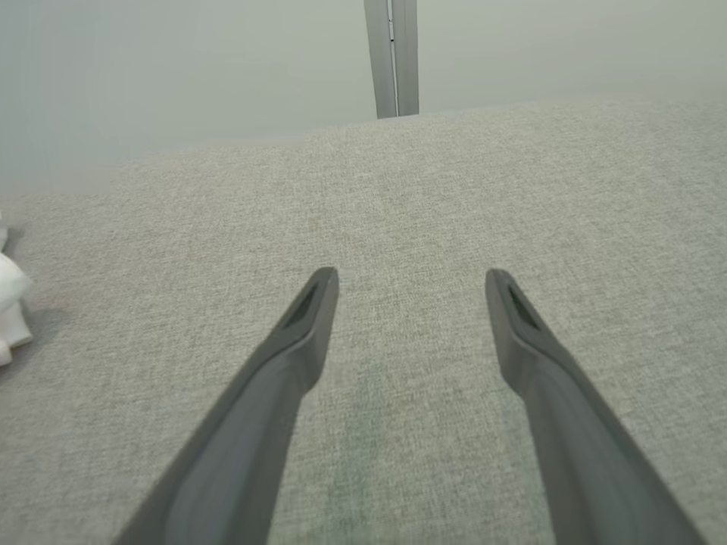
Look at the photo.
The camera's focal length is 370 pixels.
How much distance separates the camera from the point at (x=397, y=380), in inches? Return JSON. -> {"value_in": 5.1}
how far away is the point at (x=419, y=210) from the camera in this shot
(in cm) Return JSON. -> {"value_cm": 19.5}
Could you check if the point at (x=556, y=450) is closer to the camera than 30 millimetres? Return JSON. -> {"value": false}
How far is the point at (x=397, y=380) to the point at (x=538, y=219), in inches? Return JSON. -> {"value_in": 4.3}
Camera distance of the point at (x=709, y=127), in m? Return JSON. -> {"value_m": 0.232}
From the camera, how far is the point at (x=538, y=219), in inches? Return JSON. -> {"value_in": 7.0}
